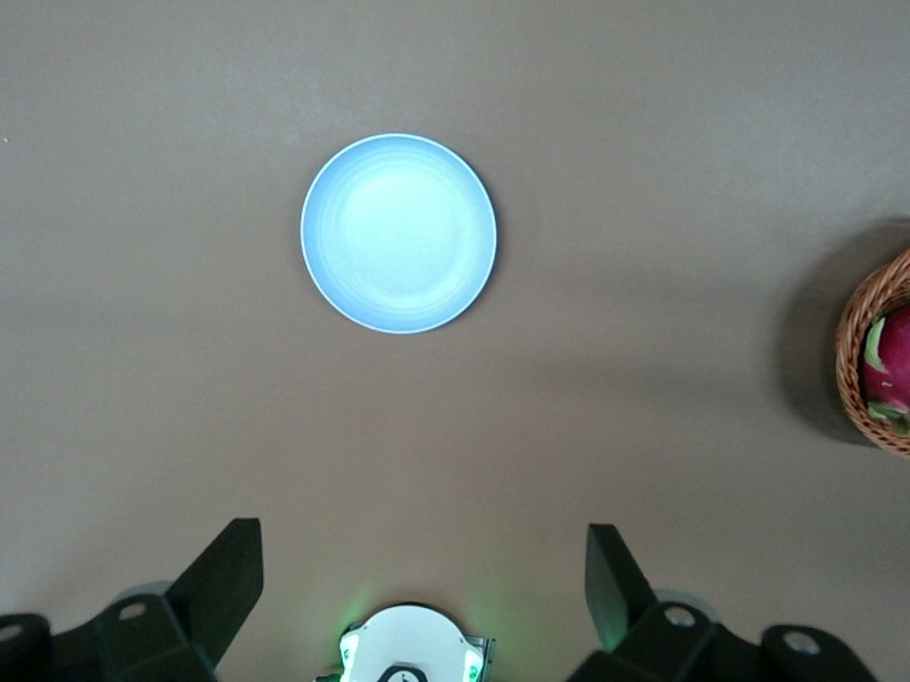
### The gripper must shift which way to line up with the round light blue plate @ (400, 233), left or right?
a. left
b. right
a.

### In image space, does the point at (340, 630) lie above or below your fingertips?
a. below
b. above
a.

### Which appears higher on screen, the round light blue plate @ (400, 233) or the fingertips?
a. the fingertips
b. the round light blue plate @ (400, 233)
b.

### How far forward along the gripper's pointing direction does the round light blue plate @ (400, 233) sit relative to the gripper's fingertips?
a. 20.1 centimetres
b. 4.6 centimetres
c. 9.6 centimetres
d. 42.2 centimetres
d.

